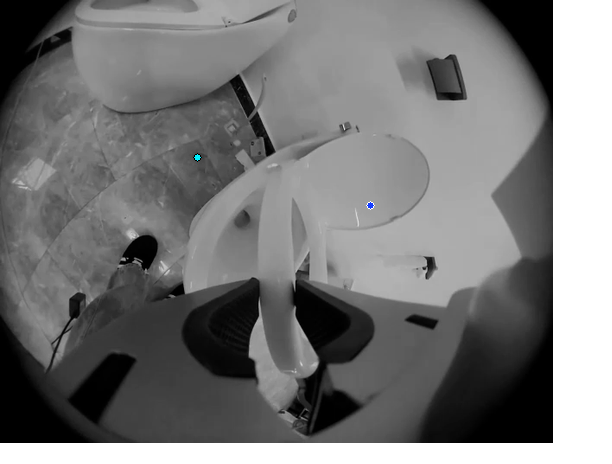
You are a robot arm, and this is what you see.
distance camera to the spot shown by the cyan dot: 51.9 cm
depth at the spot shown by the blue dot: 41.0 cm
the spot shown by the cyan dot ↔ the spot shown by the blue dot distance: 75.4 cm
